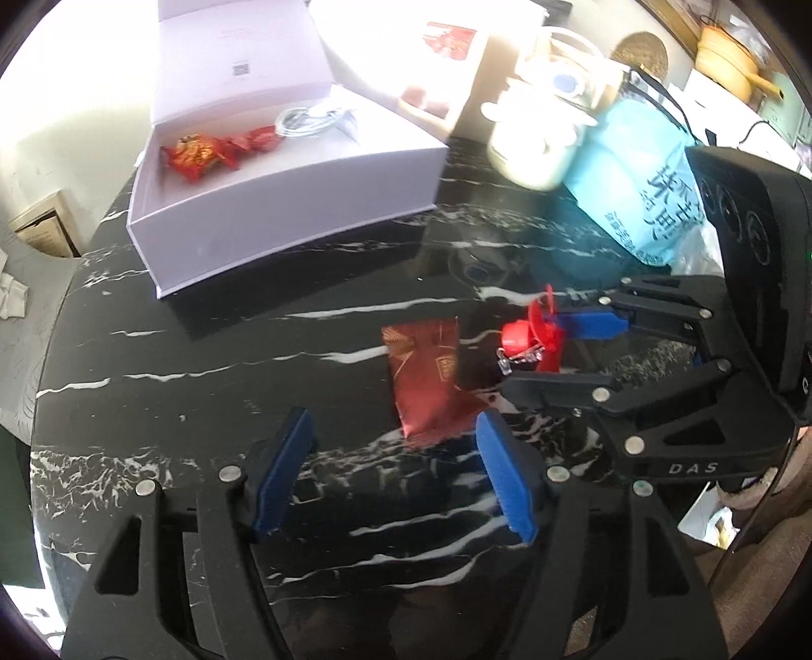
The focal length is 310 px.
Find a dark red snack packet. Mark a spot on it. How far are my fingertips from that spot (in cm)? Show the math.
Where the fingertips would meet: pixel (394, 407), depth: about 13.1 cm
Dark red snack packet: pixel (435, 411), depth: about 13.8 cm
Forward = object depth - fingertip depth = 13.8 - 13.1 = 0.7 cm
Right of the fingertips: about 1.9 cm
Down from the fingertips: about 0.4 cm
Total distance = sqrt(forward^2 + right^2 + down^2) = sqrt(0.7^2 + 1.9^2 + 0.4^2) = 2.1 cm
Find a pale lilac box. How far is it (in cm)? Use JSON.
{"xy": [258, 211], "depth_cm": 16.3}
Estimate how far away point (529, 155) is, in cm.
26.1
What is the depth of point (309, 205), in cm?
18.2
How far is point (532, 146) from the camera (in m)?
0.243
